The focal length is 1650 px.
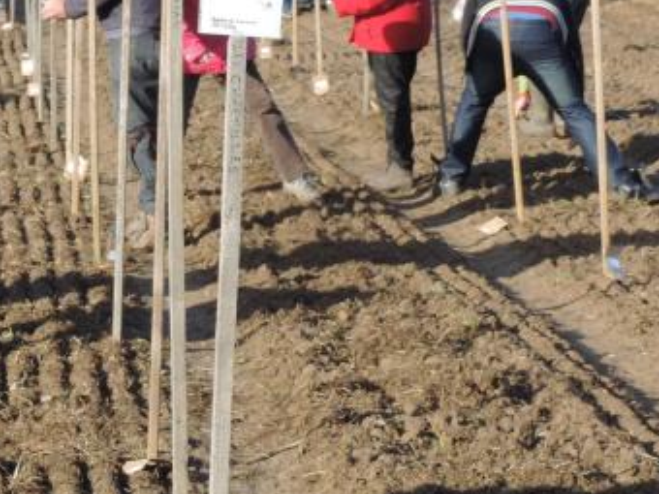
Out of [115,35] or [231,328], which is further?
[115,35]

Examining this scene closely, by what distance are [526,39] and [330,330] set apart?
8.52 feet

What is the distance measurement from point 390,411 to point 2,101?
24.8ft

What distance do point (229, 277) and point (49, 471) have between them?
2.03 metres

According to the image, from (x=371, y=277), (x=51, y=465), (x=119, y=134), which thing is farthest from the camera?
(x=371, y=277)

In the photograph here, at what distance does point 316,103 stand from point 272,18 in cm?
990

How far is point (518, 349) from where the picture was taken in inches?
262

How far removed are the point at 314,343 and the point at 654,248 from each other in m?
2.56

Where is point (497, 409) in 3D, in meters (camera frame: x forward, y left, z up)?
(5.97, -0.59, -0.57)

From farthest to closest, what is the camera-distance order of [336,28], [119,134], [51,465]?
[336,28] > [119,134] > [51,465]

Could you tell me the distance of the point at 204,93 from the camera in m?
12.9

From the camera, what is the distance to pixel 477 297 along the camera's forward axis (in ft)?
24.7

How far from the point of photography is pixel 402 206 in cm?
957

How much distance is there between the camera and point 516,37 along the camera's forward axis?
8.76 m

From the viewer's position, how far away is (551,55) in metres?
8.76

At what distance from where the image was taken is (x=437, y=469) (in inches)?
214

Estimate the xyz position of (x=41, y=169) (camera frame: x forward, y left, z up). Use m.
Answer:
(10.02, 1.77, 0.48)

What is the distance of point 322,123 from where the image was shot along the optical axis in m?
12.5

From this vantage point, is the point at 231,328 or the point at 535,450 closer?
the point at 231,328

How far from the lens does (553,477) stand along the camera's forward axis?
5.38 m

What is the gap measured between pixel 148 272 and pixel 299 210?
1.32 m

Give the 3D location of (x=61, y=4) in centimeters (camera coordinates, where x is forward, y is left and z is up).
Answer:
(728, 120, 109)

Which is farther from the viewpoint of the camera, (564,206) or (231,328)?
(564,206)
